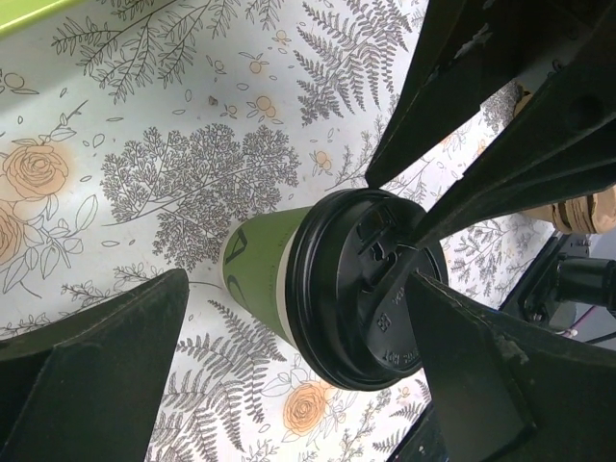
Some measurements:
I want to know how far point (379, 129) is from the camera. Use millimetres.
323
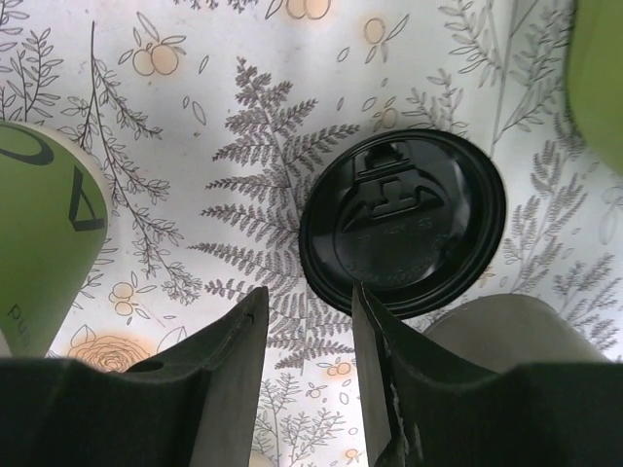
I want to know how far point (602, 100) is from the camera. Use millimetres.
130
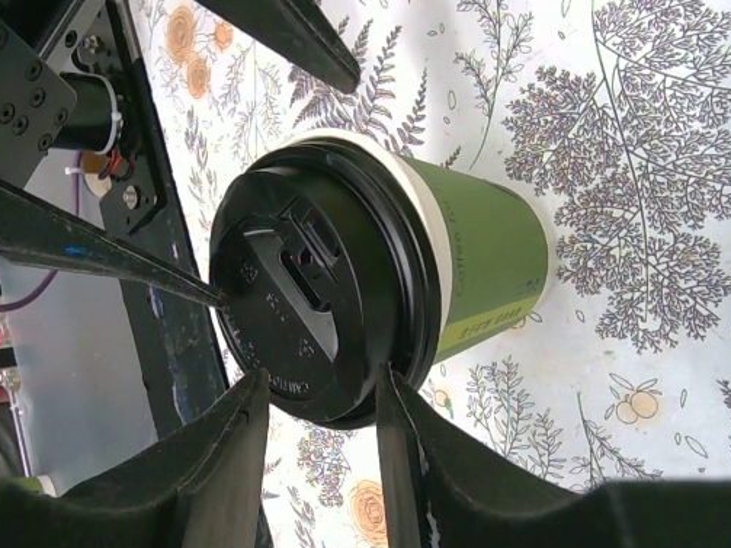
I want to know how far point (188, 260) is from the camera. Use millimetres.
438
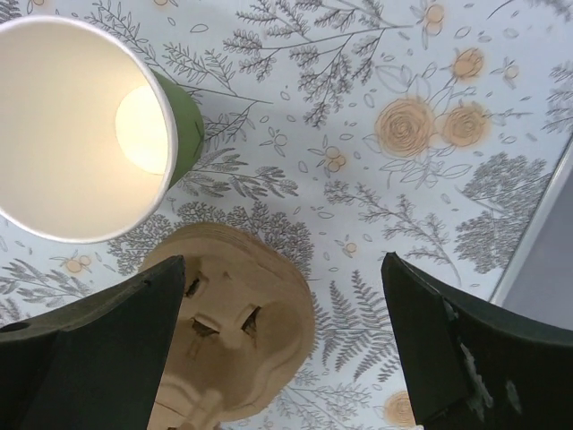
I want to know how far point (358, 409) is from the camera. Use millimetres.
305
